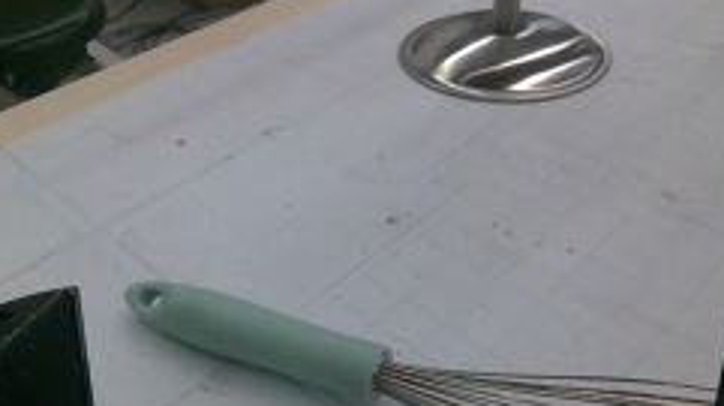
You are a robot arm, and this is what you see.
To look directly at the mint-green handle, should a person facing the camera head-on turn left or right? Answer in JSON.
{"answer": "right"}
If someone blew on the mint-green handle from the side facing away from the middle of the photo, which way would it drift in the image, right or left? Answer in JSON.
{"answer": "right"}
